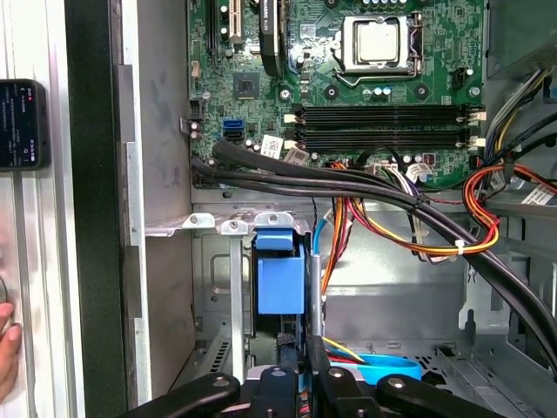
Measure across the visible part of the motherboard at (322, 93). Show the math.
Real size: about 24.4 cm
Edge pixels: (190, 93), (480, 93)
Size in the image = 480 - 190 = 290 px
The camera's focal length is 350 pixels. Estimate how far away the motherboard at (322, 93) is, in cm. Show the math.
Depth = focal length * real size / size in the image = 350 * 24.4 / 290 = 29.4 cm
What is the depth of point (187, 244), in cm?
30.2
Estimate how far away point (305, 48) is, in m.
0.287
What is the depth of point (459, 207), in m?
0.296
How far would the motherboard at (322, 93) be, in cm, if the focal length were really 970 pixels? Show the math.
Depth = focal length * real size / size in the image = 970 * 24.4 / 290 = 81.6 cm
